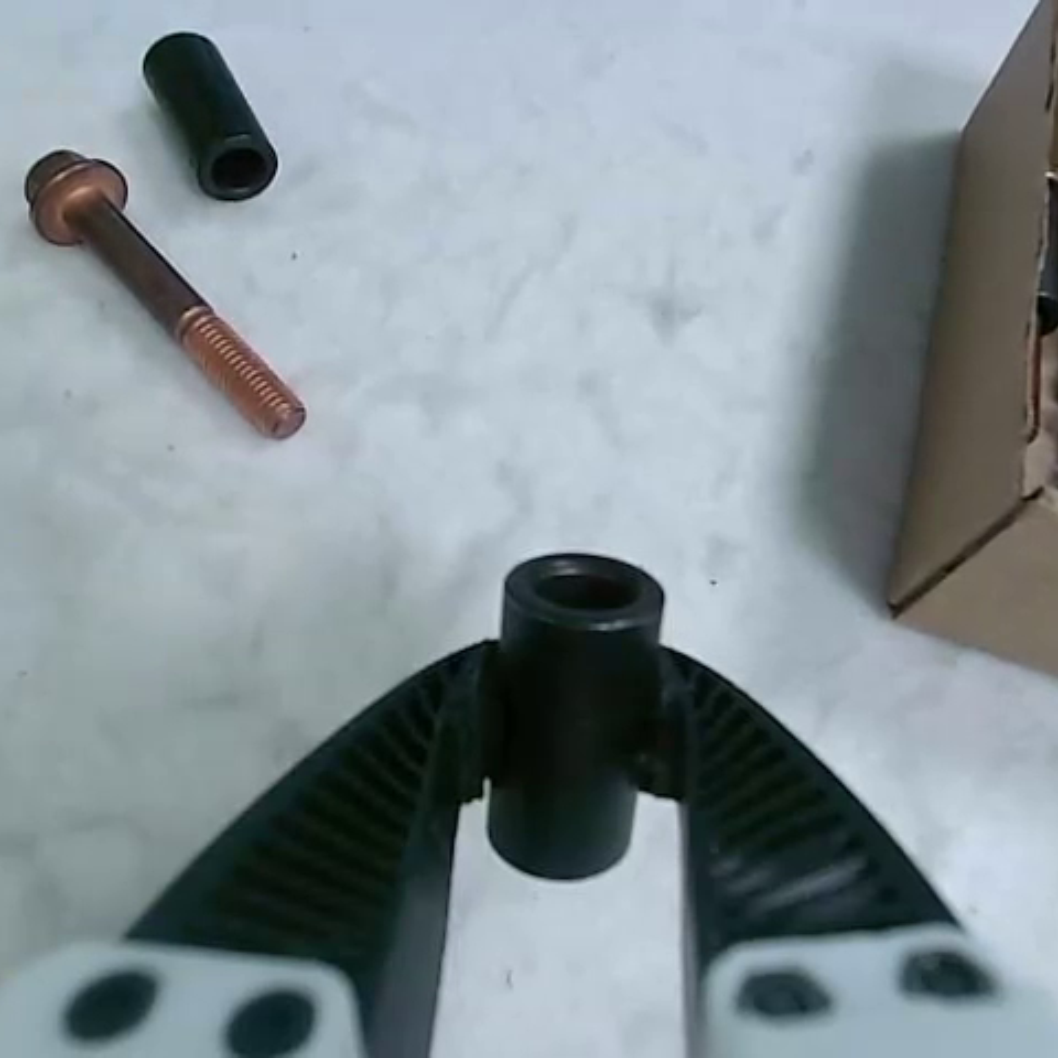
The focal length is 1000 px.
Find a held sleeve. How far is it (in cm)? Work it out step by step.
Location: (574, 715)
Opposite edges: (586, 554), (586, 878)
Span in pixels = 878 − 554 = 324 px
True span ≈ 4.2 cm
Distance = focal length × true span / span in pixels = 1000 × 4.2 / 324 = 13.0 cm
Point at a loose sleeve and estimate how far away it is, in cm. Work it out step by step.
Location: (208, 113)
Opposite edges: (178, 133), (245, 98)
Span in pixels = √((245 − 178)² + (133 − 98)²) = 76 px
True span ≈ 1.6 cm
Distance = focal length × true span / span in pixels = 1000 × 1.6 / 76 = 21.1 cm
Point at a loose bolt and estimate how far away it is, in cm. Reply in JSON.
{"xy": [164, 292], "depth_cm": 19.7}
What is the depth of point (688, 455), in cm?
20.7
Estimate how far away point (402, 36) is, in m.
0.256
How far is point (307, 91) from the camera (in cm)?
24.4
